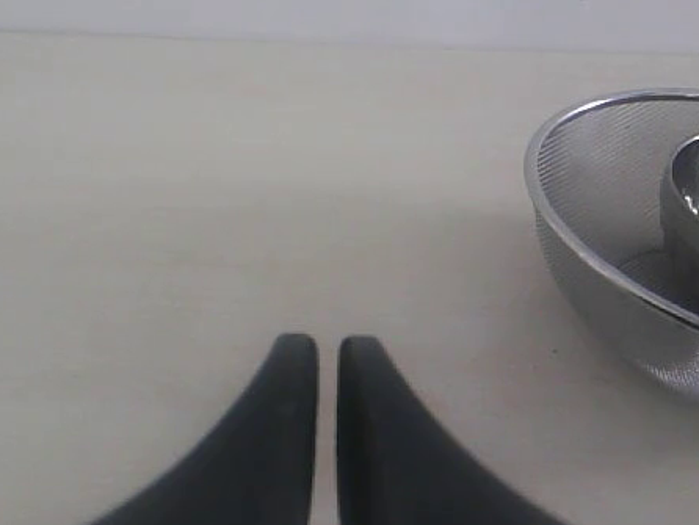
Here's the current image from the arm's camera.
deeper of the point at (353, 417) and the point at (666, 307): point at (666, 307)
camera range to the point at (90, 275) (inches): 15.1
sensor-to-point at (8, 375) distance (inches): 13.1
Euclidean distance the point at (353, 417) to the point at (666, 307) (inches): 8.6
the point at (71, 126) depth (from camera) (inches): 19.7
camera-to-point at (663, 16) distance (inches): 24.0
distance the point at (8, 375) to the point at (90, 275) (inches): 2.7
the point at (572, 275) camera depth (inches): 12.4
